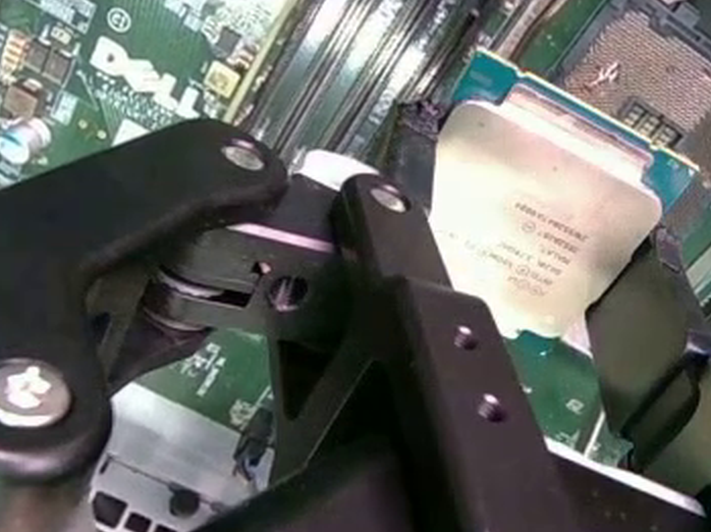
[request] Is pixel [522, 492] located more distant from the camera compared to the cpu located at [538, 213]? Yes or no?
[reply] No.
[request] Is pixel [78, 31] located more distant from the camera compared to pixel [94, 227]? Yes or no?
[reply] Yes.
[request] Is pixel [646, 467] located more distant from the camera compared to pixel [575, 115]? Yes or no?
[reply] No.
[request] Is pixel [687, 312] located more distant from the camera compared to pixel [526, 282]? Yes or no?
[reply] No.
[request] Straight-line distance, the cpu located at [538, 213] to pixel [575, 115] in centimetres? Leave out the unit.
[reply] 1.9
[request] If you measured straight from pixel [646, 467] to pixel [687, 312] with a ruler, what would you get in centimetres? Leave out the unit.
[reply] 2.6
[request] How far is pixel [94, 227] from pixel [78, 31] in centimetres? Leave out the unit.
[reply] 12.1
